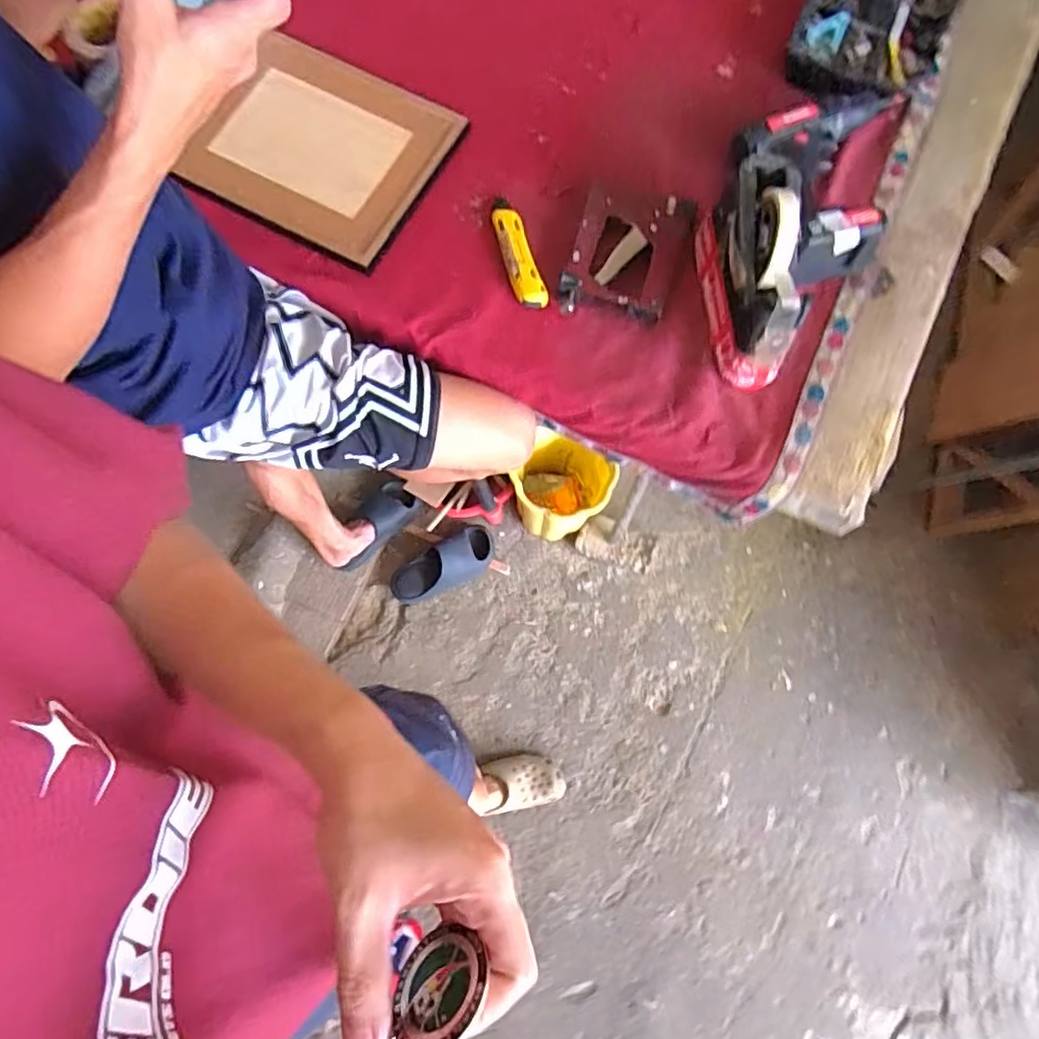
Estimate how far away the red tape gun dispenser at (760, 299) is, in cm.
64.4
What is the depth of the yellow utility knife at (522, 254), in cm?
69.6
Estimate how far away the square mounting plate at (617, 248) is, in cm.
69.6
